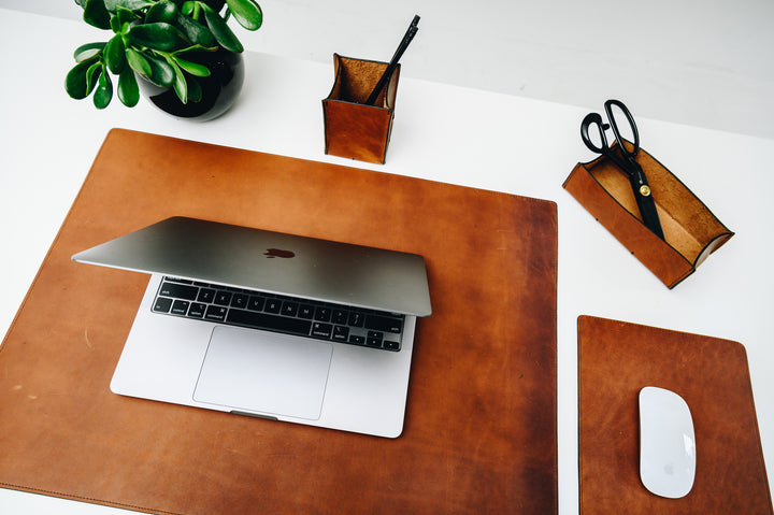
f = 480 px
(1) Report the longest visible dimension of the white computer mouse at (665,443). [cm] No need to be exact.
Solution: 10
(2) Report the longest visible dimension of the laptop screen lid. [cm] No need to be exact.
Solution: 30
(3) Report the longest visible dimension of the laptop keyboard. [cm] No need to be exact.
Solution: 23
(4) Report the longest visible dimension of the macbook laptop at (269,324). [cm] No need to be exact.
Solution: 32
